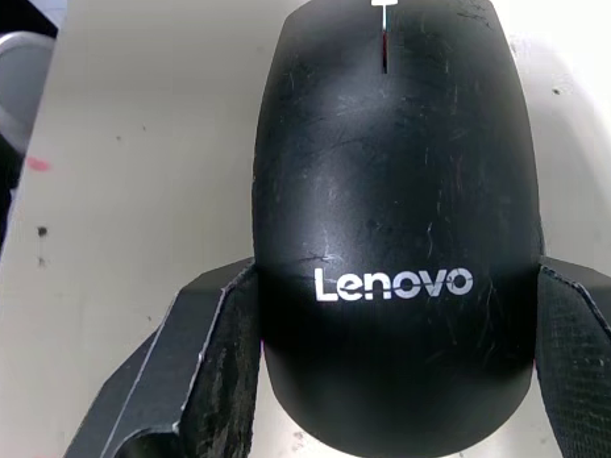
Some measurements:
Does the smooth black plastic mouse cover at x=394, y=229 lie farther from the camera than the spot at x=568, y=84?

Nope.

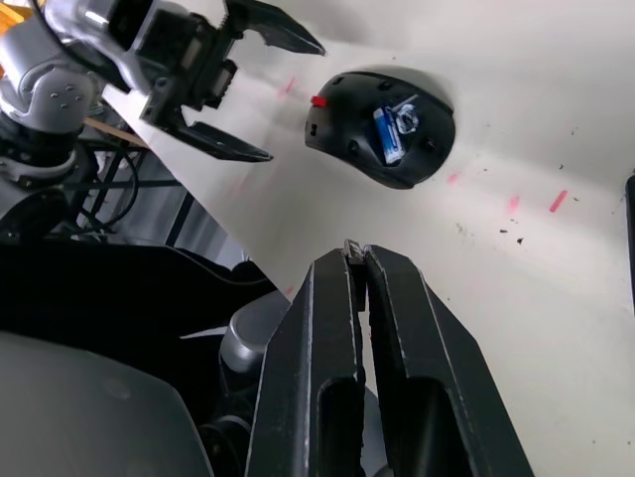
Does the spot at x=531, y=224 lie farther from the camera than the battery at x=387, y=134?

Nope.

